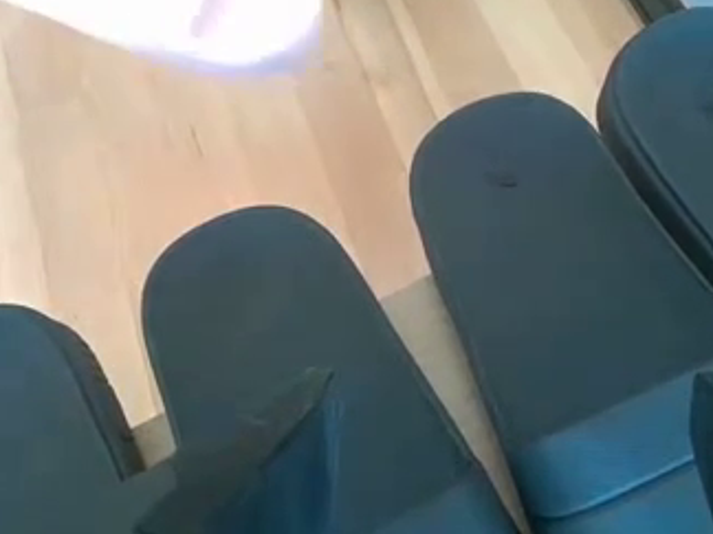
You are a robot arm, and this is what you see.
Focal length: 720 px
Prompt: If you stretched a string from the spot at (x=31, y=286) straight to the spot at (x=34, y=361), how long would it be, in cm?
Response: 24.2 centimeters.

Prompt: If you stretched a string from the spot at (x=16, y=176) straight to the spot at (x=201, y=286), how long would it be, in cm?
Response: 31.8 centimeters.

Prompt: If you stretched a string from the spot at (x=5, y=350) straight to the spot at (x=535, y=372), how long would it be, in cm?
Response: 17.3 centimeters.

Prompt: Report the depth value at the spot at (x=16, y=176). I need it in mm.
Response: 504 millimeters.

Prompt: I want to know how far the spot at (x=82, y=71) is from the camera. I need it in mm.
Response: 536 millimeters.

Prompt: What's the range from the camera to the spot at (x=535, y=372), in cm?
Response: 21.5 centimeters.

